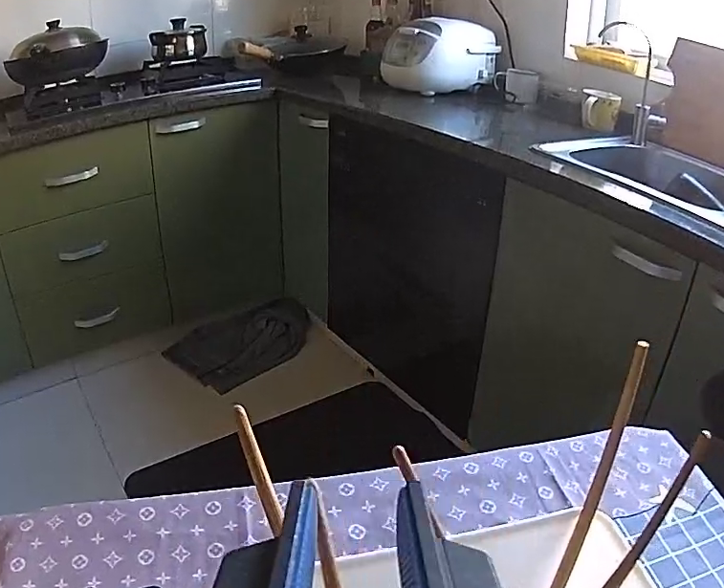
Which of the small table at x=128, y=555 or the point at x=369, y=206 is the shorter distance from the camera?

Comparing the small table at x=128, y=555 and the point at x=369, y=206, the smaller distance from the camera belongs to the small table at x=128, y=555.

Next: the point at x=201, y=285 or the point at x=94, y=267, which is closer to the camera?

Comparing how far the point at x=201, y=285 and the point at x=94, y=267 are from the camera, the nearer is the point at x=94, y=267.

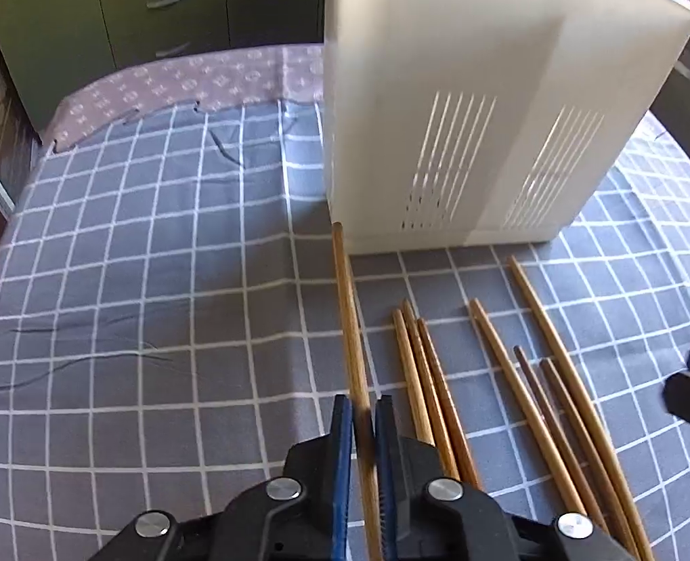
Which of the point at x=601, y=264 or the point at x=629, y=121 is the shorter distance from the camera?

Comparing the point at x=601, y=264 and the point at x=629, y=121, the smaller distance from the camera belongs to the point at x=629, y=121.

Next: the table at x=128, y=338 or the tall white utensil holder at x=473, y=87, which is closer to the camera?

Comparing how far the table at x=128, y=338 and the tall white utensil holder at x=473, y=87 are from the camera, the nearer is the tall white utensil holder.

